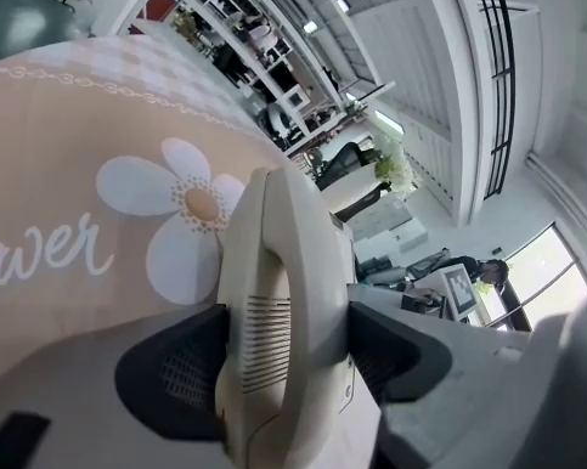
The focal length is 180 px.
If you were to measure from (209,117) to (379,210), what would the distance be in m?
4.20

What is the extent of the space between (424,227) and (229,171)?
4230 millimetres

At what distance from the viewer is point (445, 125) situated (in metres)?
2.08

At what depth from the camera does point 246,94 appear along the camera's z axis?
181.7 centimetres

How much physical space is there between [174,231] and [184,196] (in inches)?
1.58

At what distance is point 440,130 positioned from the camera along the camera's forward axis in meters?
2.11

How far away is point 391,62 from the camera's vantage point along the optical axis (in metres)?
2.08

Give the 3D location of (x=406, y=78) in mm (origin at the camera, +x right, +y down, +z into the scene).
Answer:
(1905, -2516, 2113)

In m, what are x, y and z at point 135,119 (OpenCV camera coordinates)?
(-0.164, -0.114, 0.130)

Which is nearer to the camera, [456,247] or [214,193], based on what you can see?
[214,193]

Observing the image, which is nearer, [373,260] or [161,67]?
[161,67]

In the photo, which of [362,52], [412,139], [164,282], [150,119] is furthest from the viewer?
[412,139]

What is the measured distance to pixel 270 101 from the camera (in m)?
1.91

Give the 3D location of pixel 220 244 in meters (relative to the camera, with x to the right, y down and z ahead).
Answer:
(-0.070, 0.011, 0.171)

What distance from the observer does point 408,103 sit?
260.3cm

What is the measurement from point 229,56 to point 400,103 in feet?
10.82

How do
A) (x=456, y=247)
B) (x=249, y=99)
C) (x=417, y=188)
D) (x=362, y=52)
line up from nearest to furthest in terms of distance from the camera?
(x=362, y=52) → (x=249, y=99) → (x=456, y=247) → (x=417, y=188)

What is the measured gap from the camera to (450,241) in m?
3.03

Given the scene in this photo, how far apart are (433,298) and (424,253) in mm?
3899

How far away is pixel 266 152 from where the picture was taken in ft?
1.28

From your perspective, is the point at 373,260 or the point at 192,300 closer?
the point at 192,300

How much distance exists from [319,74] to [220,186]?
164.1cm

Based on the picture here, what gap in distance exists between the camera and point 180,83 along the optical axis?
21.6 centimetres
